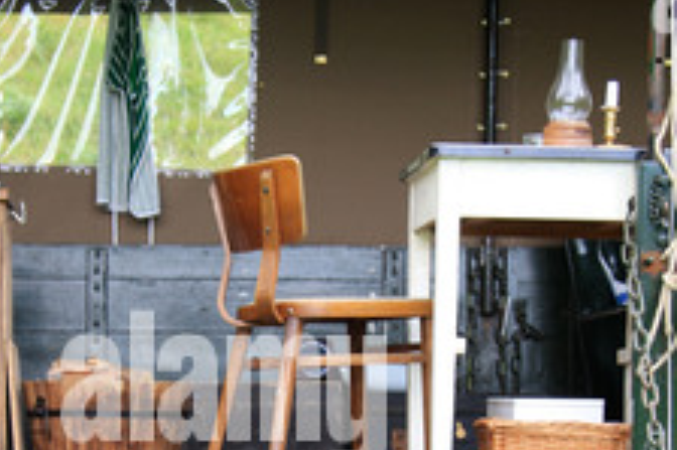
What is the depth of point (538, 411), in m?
3.81
